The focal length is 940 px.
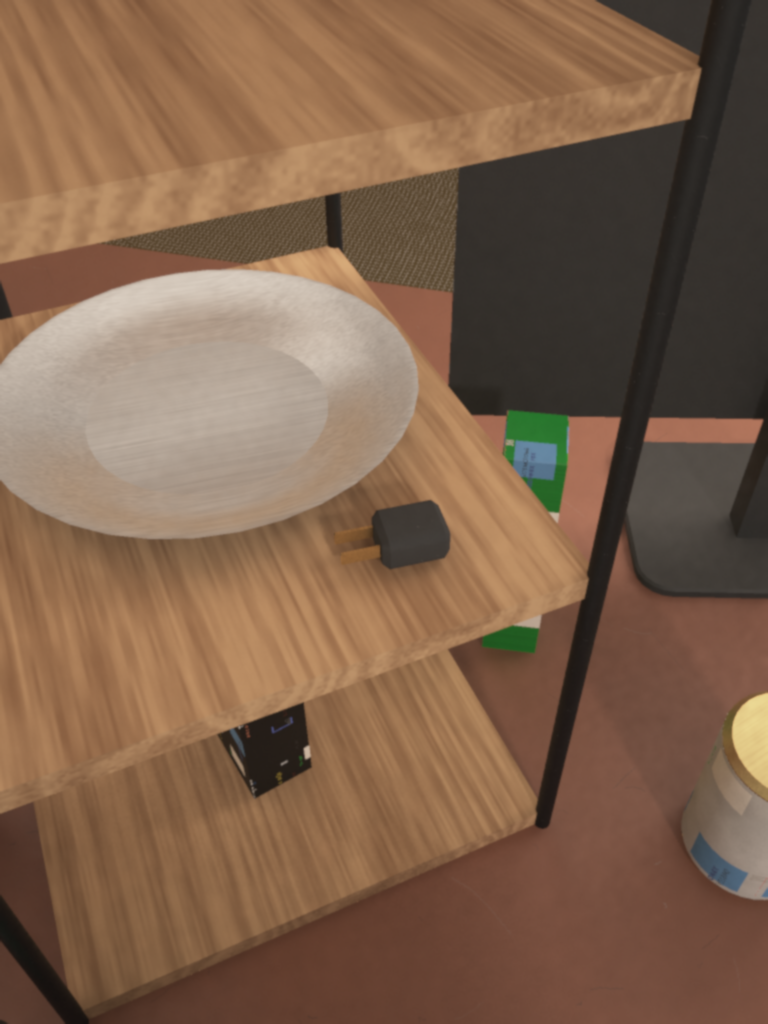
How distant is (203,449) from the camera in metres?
0.47

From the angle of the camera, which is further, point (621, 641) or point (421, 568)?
point (621, 641)

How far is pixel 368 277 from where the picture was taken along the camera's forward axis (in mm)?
2649

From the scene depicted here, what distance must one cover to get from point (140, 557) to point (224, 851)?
22.0 cm

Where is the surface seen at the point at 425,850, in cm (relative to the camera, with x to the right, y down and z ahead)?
(2.4, 19.9, 55.1)

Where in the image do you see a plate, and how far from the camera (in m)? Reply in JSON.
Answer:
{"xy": [202, 403], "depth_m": 0.497}

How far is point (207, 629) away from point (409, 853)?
233 millimetres

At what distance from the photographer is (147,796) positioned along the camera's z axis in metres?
0.58

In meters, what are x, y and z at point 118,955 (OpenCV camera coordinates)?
(-0.145, 0.241, 0.511)

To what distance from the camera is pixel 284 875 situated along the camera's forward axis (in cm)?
54.1

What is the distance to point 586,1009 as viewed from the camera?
502 millimetres

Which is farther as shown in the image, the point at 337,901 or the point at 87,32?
the point at 337,901

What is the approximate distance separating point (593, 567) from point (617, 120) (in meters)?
0.20

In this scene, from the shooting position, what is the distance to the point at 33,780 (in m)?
0.35

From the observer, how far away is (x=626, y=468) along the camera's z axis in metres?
0.36

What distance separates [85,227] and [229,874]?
1.394 ft

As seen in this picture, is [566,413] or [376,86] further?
[566,413]

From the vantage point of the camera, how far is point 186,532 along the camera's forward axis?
0.41 m
